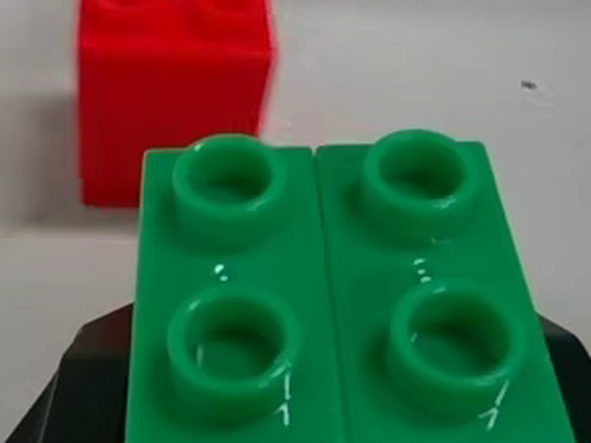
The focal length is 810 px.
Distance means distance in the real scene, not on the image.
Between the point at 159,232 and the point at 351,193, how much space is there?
1.9 centimetres

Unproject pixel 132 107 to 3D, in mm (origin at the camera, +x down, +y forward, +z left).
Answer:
(-19, 134, 27)

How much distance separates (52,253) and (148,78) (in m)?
0.035

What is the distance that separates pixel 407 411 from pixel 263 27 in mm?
83

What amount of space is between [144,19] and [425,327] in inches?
3.12

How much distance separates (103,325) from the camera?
8.4 centimetres

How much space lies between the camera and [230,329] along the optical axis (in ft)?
0.223

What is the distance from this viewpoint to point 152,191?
78mm

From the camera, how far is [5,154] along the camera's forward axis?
151mm

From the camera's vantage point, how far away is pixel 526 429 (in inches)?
2.54

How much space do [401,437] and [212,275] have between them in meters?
0.022

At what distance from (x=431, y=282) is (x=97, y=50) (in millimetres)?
77

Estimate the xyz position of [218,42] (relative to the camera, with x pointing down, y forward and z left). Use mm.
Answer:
(-28, 129, 12)

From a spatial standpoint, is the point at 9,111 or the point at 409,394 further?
the point at 9,111

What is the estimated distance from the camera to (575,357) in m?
0.080

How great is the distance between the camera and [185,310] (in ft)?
0.215

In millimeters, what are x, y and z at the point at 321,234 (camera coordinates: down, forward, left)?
(1, 76, -2)

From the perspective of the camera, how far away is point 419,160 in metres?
0.080

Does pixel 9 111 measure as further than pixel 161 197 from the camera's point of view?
Yes

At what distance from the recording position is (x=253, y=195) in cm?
7.9
